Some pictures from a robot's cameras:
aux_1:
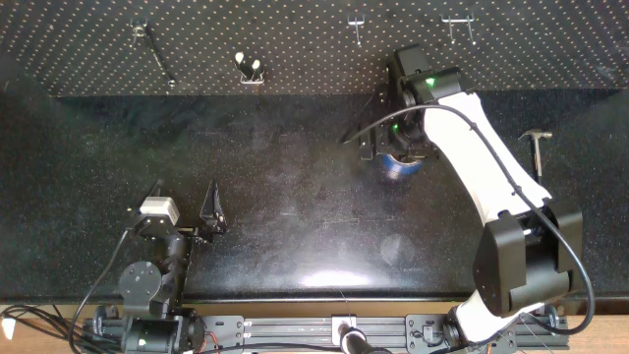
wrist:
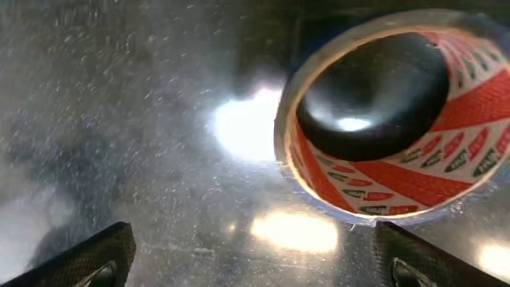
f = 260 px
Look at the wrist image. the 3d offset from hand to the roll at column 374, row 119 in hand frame right by 6.6 centimeters; up by 1.8 centimeters; forward by 6.3 centimeters
